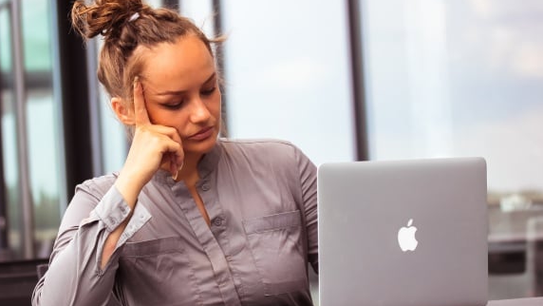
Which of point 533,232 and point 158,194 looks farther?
point 533,232

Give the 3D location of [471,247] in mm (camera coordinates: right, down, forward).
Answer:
(372, 176, 1784)

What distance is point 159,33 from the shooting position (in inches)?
82.2

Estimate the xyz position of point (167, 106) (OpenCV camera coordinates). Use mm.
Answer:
(-221, -98, 2032)

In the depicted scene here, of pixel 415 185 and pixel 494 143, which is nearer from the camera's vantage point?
pixel 415 185

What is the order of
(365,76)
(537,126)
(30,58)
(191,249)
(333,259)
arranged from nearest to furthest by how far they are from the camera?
(333,259)
(191,249)
(537,126)
(365,76)
(30,58)

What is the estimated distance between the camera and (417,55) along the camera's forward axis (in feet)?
13.5

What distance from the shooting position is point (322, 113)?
4.64 metres

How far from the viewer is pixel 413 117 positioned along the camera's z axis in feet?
13.6

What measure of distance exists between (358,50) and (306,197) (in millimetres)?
2292

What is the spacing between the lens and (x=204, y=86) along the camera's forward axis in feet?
6.68

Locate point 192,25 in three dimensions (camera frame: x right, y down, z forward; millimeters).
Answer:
(-178, -287, 2151)

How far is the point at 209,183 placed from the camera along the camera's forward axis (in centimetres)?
216

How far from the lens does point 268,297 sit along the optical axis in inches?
81.7

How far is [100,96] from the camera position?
6.88 m

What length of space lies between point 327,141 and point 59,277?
2.79m

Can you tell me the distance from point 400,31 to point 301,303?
2.31m

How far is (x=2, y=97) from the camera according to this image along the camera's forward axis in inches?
278

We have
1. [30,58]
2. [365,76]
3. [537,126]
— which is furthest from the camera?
[30,58]

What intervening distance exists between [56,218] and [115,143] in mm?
851

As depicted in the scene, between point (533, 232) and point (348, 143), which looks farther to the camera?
point (348, 143)

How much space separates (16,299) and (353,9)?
2329mm

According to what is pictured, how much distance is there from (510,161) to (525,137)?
0.39 ft
